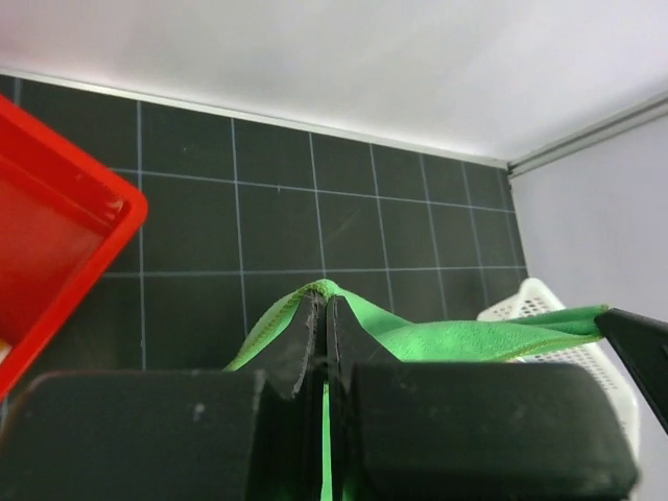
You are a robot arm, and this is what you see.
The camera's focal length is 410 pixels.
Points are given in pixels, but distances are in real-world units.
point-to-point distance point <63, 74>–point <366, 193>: 0.384 metres
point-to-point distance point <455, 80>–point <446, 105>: 0.060 metres
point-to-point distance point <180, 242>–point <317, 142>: 0.241 metres
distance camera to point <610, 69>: 0.547 metres
